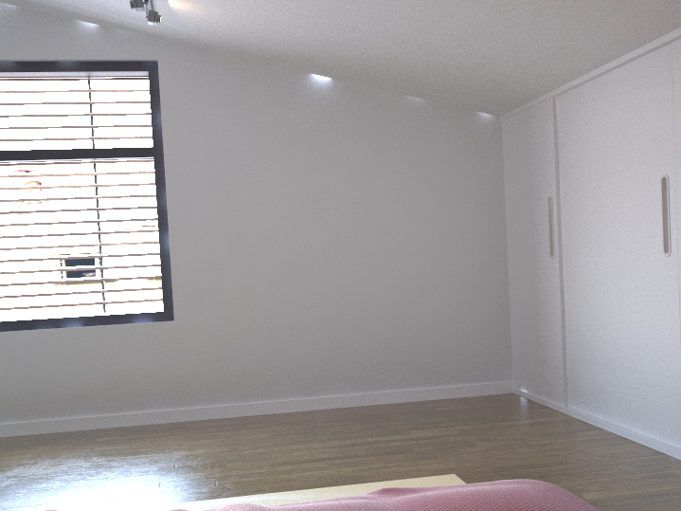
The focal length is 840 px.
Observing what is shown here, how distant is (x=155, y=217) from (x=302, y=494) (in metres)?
2.44

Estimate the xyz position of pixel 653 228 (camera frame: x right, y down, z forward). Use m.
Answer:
(1.37, -0.12, 3.65)

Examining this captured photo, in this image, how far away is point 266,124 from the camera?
5086 millimetres

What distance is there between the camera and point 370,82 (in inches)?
201

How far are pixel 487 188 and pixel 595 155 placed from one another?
1.21m

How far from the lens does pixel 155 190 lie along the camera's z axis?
5.02 metres

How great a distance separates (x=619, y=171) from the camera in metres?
3.92

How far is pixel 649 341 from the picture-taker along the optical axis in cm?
371

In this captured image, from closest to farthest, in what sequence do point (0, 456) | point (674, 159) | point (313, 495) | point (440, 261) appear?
point (313, 495) < point (674, 159) < point (0, 456) < point (440, 261)

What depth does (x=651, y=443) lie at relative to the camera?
144 inches

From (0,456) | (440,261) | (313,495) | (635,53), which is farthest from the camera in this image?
(440,261)

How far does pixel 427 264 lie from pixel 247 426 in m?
1.50

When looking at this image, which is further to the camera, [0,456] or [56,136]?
[56,136]

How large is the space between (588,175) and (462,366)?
1.59m

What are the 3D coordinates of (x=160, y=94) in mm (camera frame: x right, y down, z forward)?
(-1047, -935, 4986)

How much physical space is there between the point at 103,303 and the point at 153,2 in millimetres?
1804

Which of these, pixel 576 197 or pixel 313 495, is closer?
pixel 313 495

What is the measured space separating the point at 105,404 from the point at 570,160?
2.97m

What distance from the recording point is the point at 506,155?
528cm

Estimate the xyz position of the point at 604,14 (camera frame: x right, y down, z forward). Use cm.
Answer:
(105, -95, 336)

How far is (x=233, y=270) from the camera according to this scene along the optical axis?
504 cm

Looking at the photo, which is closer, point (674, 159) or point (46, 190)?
point (674, 159)

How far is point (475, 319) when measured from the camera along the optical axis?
529 cm
